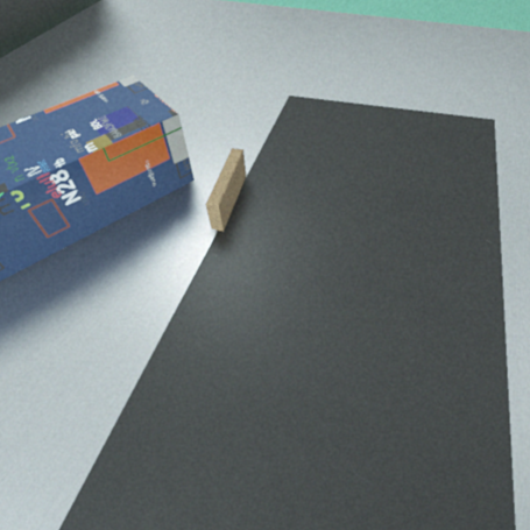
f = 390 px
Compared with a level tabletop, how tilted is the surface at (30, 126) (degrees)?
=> 0°.
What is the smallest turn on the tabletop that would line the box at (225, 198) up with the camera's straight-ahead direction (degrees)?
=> 17°.
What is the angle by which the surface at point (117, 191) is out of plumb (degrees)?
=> 0°.
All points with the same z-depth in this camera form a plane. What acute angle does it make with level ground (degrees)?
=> 36°.
